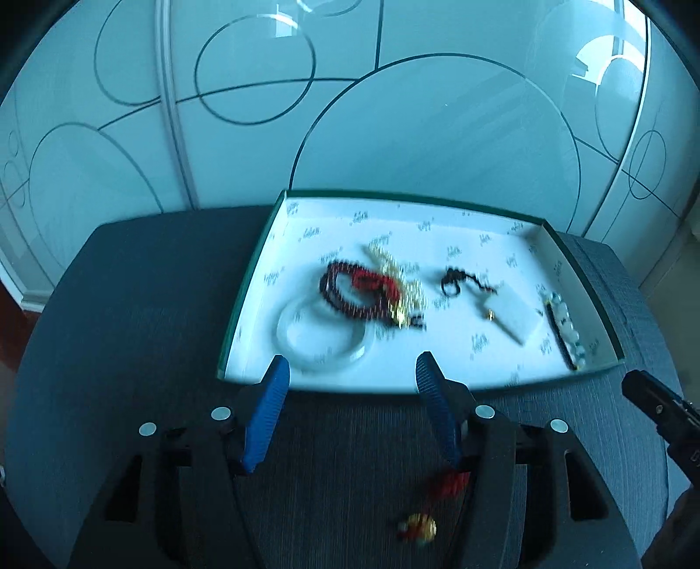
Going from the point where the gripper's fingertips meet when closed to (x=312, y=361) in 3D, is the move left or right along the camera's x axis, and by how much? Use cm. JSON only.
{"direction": "left", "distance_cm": 2.7}

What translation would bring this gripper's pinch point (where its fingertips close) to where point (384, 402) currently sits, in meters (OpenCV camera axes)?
(0.021, 0.037, 0.033)

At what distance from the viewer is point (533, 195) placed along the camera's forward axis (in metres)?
0.339

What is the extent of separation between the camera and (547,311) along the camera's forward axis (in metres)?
0.221

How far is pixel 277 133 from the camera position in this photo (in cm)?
28.0

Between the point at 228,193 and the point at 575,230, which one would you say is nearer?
the point at 228,193

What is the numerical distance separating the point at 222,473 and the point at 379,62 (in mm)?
349

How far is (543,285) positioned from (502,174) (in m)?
0.179

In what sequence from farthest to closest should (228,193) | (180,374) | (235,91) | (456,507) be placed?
(228,193), (235,91), (180,374), (456,507)

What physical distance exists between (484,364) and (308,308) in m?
0.145

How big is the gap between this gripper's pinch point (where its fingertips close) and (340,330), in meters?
0.067

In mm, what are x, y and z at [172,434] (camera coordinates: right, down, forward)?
(-59, 47, 64)

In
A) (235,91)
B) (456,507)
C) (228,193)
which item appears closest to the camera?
(456,507)

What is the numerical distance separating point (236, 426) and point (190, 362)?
0.135m

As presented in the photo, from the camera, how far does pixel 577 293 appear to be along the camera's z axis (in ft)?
0.727

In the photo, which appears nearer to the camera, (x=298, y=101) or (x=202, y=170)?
(x=298, y=101)

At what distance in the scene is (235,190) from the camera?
1.102 ft

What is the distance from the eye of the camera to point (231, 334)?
153 mm

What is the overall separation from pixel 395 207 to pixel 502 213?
13.6cm

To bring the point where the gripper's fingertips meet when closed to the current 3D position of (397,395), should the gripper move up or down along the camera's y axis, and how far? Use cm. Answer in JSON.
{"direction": "down", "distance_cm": 3.1}

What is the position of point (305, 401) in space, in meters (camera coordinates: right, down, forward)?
(-0.031, 0.070, 0.162)

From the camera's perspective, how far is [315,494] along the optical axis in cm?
12.3

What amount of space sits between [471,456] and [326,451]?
0.356ft

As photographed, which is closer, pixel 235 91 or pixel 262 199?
pixel 235 91

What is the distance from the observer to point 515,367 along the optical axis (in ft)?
0.597

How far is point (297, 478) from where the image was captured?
12.9 cm

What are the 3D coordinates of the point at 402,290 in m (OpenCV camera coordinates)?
(0.038, -0.001, 0.203)
